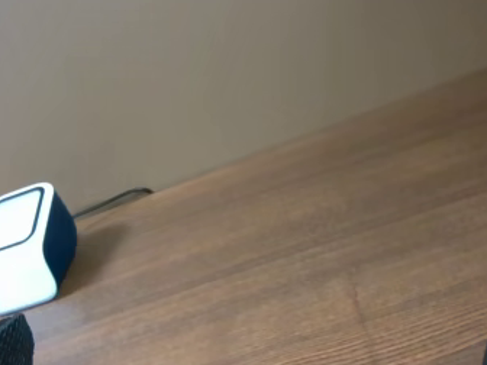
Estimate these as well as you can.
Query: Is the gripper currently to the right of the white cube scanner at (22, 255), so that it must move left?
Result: Yes.
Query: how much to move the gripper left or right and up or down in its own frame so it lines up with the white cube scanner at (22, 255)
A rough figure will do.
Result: Left by 24 cm and down by 20 cm.
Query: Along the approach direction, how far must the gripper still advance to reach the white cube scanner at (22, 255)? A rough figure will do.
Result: About 32 cm.
